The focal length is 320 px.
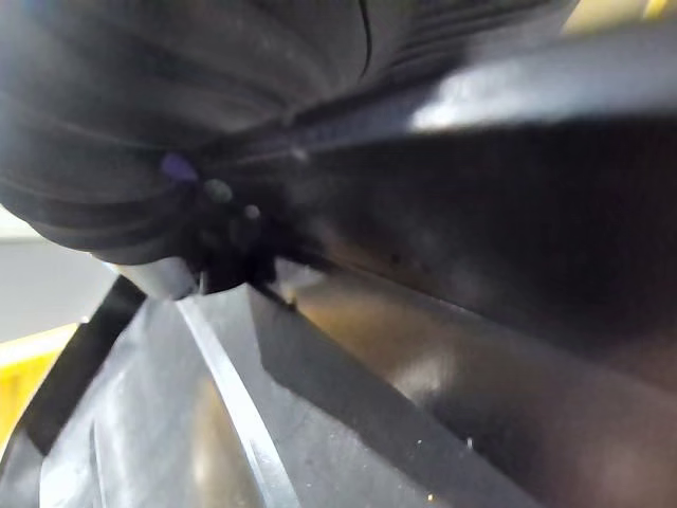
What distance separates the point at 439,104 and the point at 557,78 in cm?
1.1

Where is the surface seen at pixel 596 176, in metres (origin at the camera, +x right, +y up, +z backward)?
(0.025, 0.009, -0.030)

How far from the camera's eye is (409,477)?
5.1 centimetres

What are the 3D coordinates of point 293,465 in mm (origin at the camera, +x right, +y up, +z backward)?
(-9, -48, -78)

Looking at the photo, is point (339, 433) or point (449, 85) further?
point (339, 433)

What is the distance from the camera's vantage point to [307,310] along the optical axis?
6.9 cm

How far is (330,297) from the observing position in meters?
0.07

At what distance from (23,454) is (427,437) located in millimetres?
146

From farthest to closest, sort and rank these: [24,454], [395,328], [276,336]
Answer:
[24,454]
[276,336]
[395,328]

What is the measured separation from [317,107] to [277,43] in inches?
0.43

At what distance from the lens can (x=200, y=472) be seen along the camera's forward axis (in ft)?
0.24

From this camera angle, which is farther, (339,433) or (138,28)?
(339,433)

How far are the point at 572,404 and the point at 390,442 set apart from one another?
0.03 m

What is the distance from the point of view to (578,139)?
3.0 centimetres

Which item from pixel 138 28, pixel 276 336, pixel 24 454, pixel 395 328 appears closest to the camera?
pixel 138 28

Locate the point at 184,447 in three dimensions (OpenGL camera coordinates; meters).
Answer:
(-0.035, -0.043, -0.077)

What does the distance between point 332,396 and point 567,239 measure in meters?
0.05

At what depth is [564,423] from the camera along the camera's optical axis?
42 millimetres

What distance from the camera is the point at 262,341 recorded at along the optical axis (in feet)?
0.26

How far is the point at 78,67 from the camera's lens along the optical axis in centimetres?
2.9

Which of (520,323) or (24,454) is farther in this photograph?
(24,454)

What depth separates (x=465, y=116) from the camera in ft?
0.11

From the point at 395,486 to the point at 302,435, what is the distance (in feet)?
0.07
